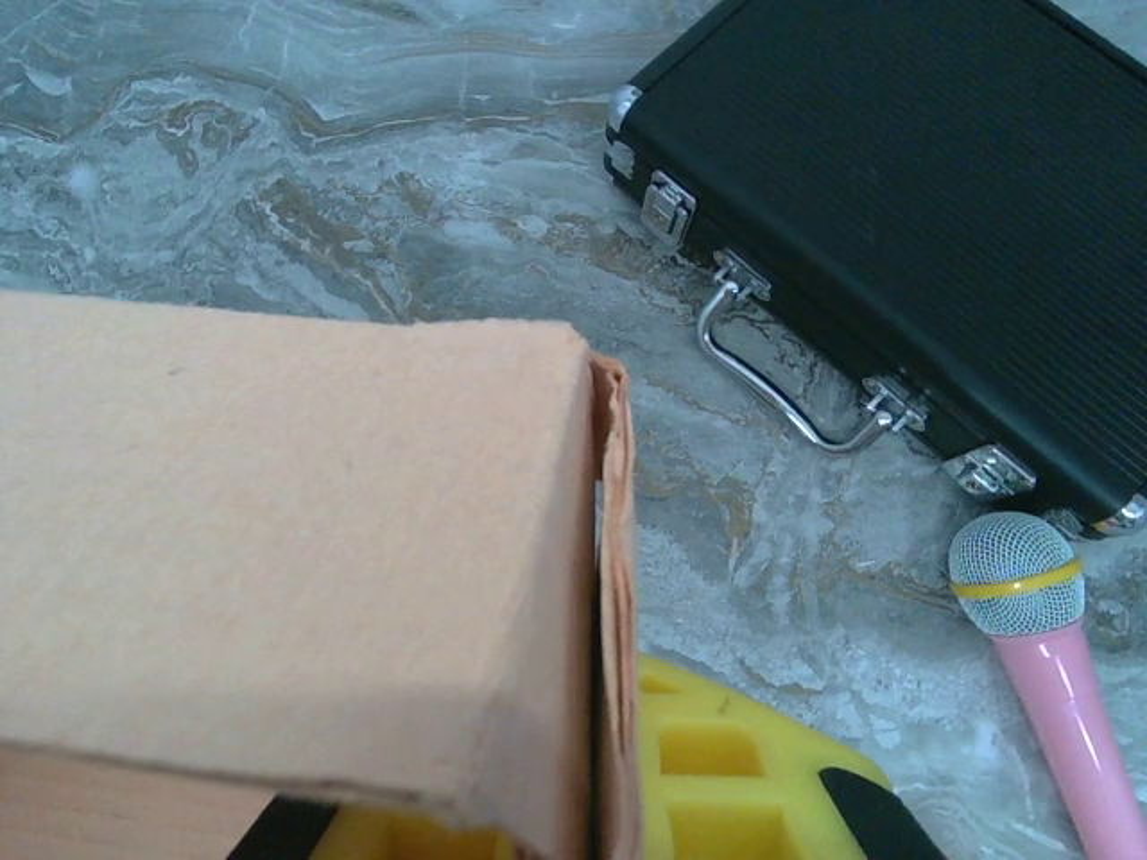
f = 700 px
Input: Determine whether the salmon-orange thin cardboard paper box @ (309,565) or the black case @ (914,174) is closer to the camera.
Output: salmon-orange thin cardboard paper box
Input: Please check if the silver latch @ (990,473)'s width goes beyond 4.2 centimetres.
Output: No
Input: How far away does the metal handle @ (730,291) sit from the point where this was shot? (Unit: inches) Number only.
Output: 13.4
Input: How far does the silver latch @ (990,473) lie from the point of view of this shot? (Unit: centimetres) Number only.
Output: 31.2
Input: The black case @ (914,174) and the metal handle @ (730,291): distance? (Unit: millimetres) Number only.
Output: 97
